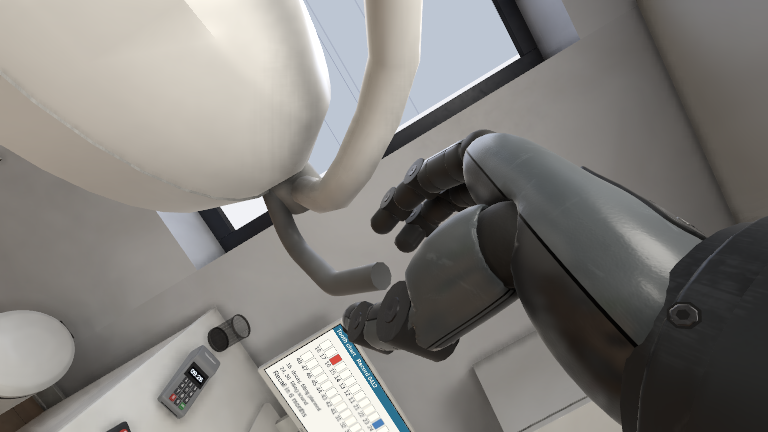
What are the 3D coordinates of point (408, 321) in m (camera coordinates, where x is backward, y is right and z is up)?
(-0.102, 0.008, -0.034)

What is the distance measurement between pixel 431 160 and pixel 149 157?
13.6cm

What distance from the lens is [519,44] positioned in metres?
1.20

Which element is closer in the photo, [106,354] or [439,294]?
[439,294]

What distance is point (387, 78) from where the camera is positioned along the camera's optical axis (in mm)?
133

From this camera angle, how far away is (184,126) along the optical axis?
14.2 cm

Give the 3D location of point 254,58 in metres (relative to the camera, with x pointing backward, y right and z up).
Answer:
(-0.142, -0.058, 0.071)

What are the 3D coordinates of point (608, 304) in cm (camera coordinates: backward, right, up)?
(-5.4, 3.8, -1.5)

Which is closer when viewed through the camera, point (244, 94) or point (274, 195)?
point (244, 94)

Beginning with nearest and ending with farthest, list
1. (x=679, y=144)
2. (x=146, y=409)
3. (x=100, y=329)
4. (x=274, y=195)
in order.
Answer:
(x=274, y=195) → (x=146, y=409) → (x=679, y=144) → (x=100, y=329)

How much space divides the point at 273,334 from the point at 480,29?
4.542 ft

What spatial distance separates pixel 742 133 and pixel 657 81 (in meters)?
0.27

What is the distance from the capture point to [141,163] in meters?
0.15

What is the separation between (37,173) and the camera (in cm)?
104.8

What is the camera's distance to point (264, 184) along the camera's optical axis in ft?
0.66

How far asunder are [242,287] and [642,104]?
4.843ft

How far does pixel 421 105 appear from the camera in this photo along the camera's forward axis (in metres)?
1.26

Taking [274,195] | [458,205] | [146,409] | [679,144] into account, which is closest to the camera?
[458,205]

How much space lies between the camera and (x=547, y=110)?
1.03 metres

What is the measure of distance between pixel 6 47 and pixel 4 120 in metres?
0.04

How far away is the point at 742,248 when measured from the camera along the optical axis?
0.148 feet

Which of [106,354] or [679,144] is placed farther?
[106,354]

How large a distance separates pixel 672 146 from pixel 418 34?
1332mm
